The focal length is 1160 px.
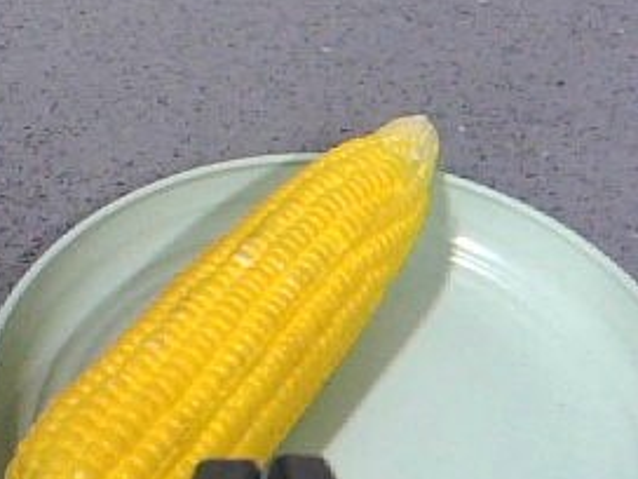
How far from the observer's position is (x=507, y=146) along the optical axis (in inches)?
17.33

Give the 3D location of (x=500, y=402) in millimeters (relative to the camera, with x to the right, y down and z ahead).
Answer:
(54, 49, 345)

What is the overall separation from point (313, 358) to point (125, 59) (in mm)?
201

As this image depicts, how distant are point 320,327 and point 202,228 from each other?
7.4 centimetres

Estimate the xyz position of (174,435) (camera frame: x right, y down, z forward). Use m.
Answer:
(-0.034, 0.047, 0.273)

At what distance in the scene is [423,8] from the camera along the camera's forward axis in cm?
50.7

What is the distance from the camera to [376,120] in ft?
1.458

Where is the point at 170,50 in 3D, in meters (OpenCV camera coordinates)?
(-0.060, -0.077, 0.468)

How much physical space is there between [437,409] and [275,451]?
0.050 m

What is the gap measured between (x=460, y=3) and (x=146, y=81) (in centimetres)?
14.9

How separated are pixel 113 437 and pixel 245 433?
36 millimetres

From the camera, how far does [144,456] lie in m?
0.268

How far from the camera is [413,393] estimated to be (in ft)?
1.131

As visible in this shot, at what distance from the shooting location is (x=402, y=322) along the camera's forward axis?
0.363 m

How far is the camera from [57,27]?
1.558ft

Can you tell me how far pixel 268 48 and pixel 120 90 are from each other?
66 millimetres

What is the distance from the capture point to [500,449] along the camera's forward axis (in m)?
0.333

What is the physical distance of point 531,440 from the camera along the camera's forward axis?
0.336 m
